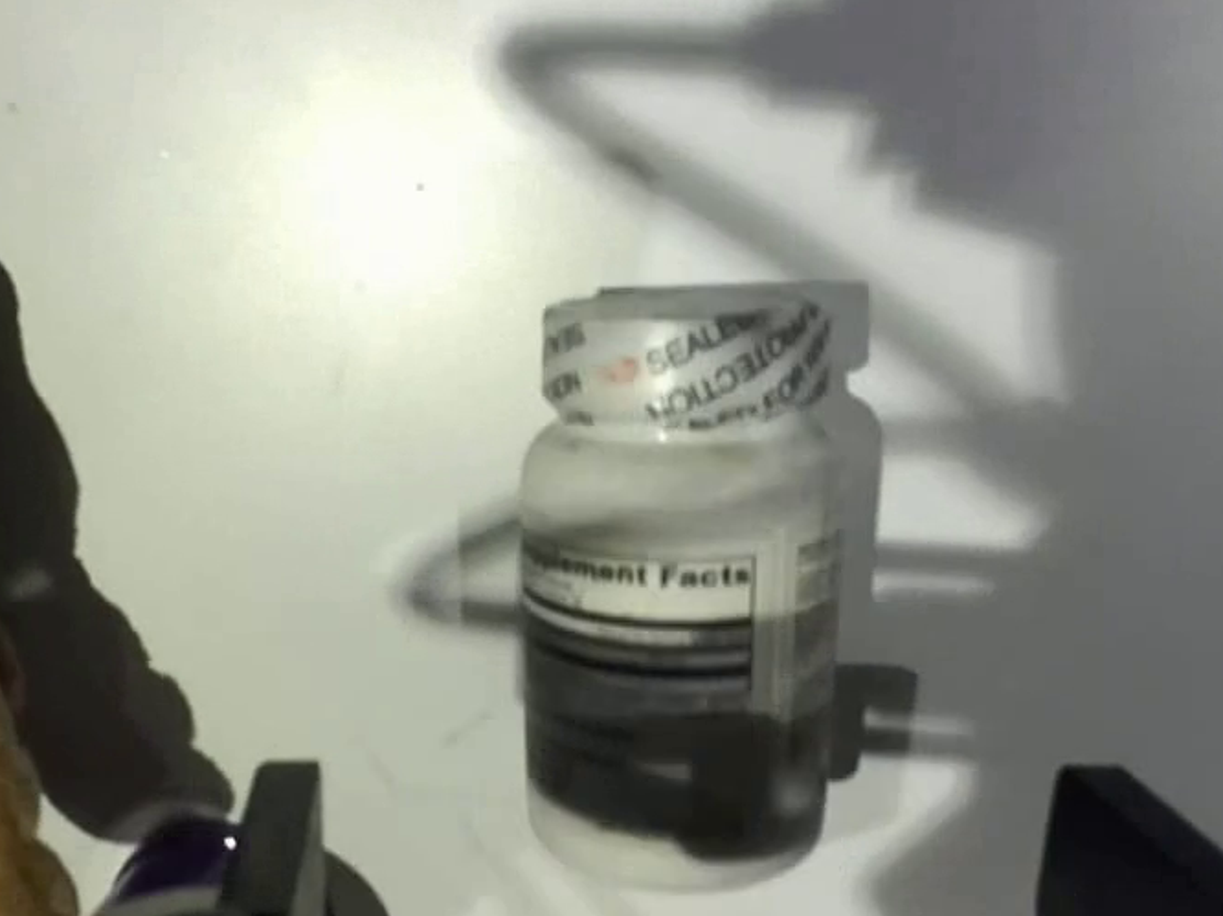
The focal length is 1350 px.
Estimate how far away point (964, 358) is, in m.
0.205
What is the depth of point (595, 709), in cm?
18.7
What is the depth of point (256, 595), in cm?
24.4
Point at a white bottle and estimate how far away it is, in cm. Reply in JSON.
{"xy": [676, 485], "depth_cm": 17.5}
